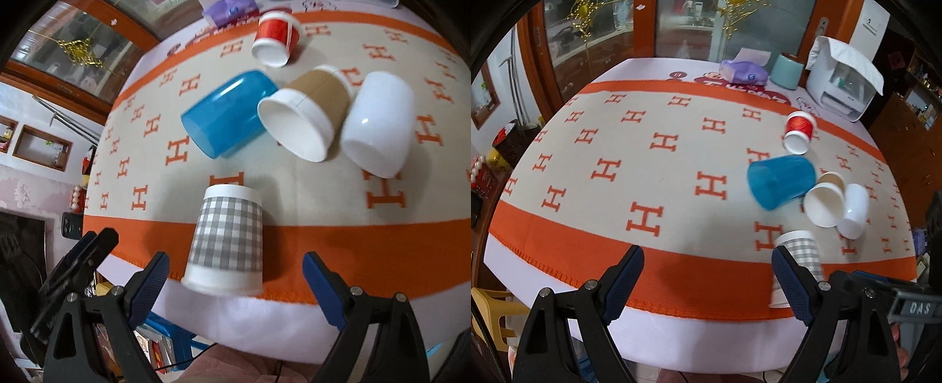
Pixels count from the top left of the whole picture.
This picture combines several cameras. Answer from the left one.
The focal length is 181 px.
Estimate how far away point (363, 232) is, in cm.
13.2
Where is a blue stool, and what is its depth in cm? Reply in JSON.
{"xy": [174, 333], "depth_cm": 53.7}
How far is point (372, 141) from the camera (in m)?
0.098
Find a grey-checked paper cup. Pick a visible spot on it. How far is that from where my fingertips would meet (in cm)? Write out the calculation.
Where the fingertips would meet: at (237, 252), depth: about 12.9 cm
Grey-checked paper cup: at (228, 240), depth: about 12.8 cm
Ahead = object depth - fingertip depth = 12.8 - 12.9 = -0.1 cm
Right of the fingertips: about -0.7 cm
Down from the fingertips: about -0.9 cm
Distance = sqrt(ahead^2 + right^2 + down^2) = sqrt((-0.1)^2 + (-0.7)^2 + (-0.9)^2) = 1.1 cm
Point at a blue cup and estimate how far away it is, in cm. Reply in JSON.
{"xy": [228, 113], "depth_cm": 16.1}
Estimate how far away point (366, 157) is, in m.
0.116
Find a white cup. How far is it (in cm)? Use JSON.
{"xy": [380, 124], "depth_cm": 9.4}
